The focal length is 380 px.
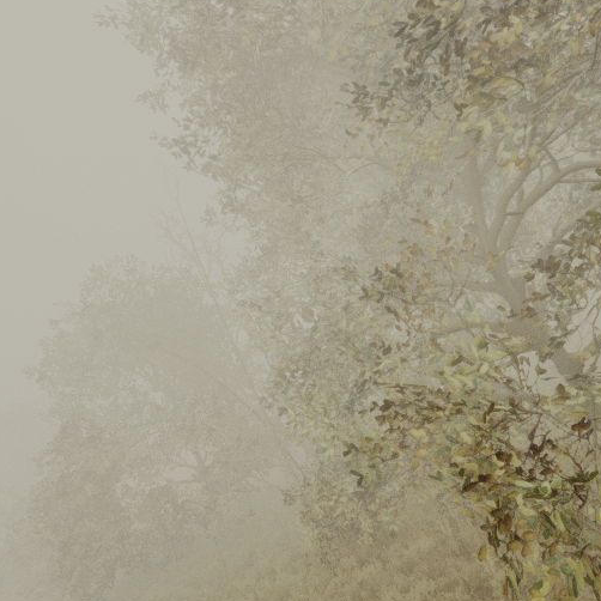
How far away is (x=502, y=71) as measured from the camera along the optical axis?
394 cm

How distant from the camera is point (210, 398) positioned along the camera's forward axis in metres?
15.2

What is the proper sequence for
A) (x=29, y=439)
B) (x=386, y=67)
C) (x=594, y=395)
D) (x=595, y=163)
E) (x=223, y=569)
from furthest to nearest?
(x=29, y=439) > (x=223, y=569) > (x=386, y=67) > (x=594, y=395) > (x=595, y=163)

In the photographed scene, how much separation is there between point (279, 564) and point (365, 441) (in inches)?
327

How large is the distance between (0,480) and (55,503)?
27.7 meters

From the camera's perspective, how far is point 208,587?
481 inches

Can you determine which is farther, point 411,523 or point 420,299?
point 411,523

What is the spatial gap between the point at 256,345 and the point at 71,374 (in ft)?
37.9

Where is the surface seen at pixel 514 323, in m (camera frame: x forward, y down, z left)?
(7.43, 0.45, -4.28)

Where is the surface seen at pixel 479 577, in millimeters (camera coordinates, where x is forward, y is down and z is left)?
(7219, 5221, -3406)

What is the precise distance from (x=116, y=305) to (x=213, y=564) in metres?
11.1

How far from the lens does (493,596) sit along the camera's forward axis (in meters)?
6.81

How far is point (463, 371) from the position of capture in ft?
15.2

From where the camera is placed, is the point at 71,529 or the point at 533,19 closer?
the point at 533,19

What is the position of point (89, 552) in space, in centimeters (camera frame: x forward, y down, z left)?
(1485, 923, 771)

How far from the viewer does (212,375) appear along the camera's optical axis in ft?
49.6

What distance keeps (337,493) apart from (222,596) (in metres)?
4.43

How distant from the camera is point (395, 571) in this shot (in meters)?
8.53

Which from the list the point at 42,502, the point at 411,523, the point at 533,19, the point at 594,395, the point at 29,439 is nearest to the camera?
the point at 533,19

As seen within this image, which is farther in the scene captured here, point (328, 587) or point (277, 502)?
point (277, 502)

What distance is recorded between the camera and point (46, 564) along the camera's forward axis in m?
19.2

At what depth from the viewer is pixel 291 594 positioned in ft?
30.4

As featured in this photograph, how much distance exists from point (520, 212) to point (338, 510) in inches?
280
